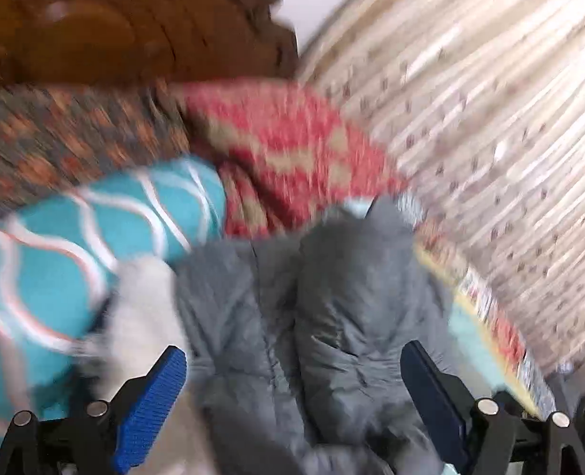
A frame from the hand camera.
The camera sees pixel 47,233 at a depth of 18.8 cm.
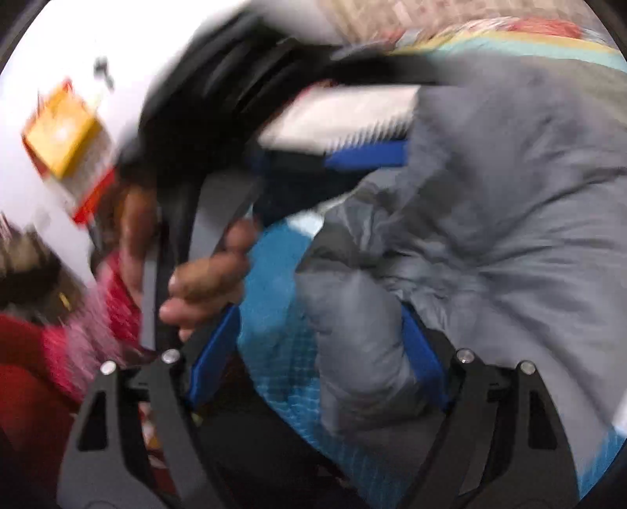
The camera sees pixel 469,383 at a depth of 5.5 cm.
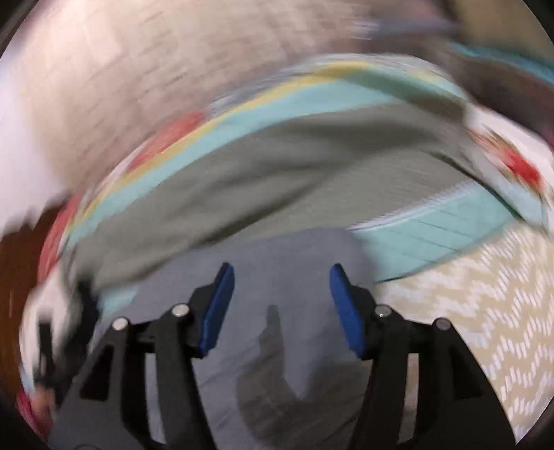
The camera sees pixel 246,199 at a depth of 34.3 cm.
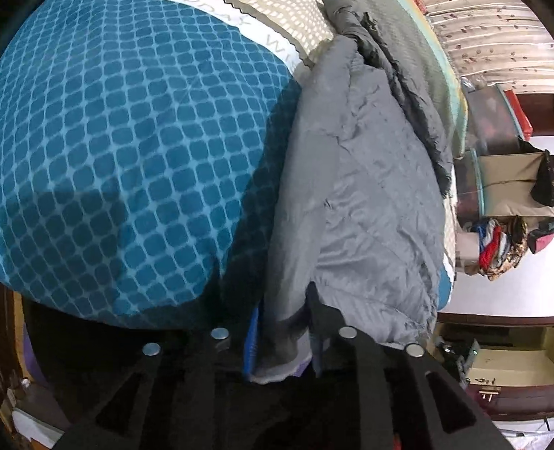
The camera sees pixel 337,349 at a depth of 6.6 cm.
